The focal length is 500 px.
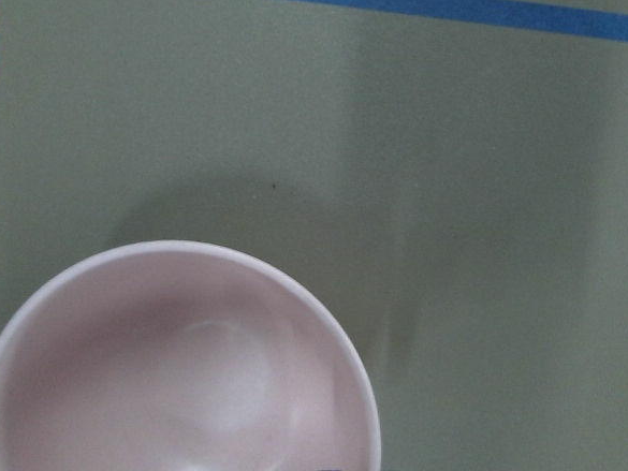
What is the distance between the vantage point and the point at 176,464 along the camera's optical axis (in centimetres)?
19.7

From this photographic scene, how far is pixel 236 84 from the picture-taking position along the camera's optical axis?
197mm

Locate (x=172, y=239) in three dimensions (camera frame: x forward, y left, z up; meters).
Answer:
(0.202, 0.058, -0.002)

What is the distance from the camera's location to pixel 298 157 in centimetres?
19.9

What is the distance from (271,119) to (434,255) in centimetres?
8.6

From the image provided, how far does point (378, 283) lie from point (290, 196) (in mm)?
50

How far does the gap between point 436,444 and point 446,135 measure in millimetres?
127

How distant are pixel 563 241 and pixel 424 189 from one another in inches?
2.33

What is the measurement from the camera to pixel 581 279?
199 millimetres

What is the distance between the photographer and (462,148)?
197mm

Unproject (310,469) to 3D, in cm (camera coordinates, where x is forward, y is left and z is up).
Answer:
(19.0, 0.1, -8.9)

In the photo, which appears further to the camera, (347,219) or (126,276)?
(347,219)

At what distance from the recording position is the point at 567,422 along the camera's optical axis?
0.666 ft

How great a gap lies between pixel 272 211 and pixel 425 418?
106mm

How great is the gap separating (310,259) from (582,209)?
0.110 meters

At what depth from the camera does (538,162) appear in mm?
196

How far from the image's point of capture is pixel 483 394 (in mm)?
203

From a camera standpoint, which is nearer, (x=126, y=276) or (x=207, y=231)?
(x=126, y=276)

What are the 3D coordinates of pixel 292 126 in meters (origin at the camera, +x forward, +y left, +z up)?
(0.198, 0.009, 0.044)

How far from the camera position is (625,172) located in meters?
0.196
